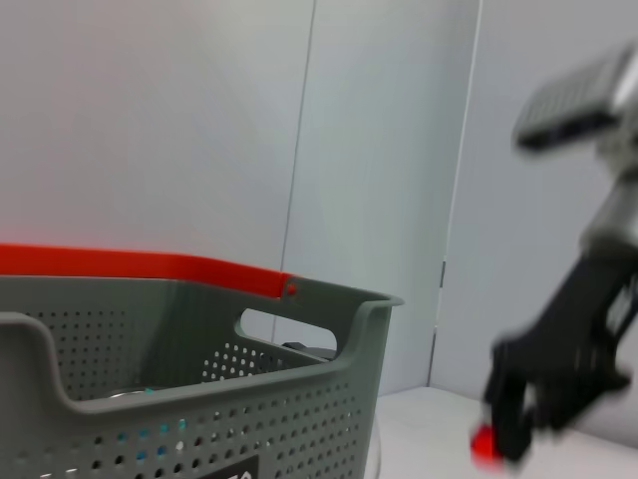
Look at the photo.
Depth of pixel (39, 178) from the viewer? Report lengths in mm. No need to be exact.
Answer: 476 mm.
Estimate the distance between the camera and pixel (92, 391). Report lengths in mm. No need to be exact.
Answer: 520 mm.
Which one is less deep in the scene, pixel (441, 45) or the grey bin at (199, 408)? If something is missing from the image, reply "n/a".
Answer: The grey bin at (199, 408).
